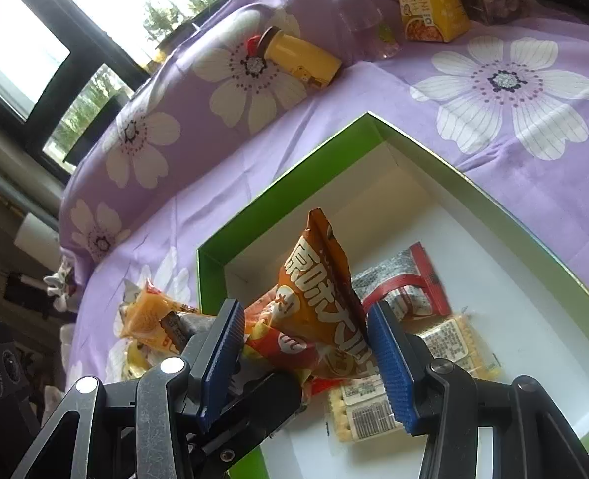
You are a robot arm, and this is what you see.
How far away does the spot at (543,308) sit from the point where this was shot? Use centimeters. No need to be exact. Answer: About 14 centimeters.
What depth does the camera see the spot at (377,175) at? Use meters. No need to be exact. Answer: It's roughly 0.29 meters from the lens.
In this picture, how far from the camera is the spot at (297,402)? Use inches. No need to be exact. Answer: I'd estimate 4 inches.
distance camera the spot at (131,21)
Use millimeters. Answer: About 917 millimeters from the camera.
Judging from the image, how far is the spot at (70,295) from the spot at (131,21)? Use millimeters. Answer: They're about 1103 millimeters apart.
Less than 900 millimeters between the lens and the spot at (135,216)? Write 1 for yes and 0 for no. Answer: 1
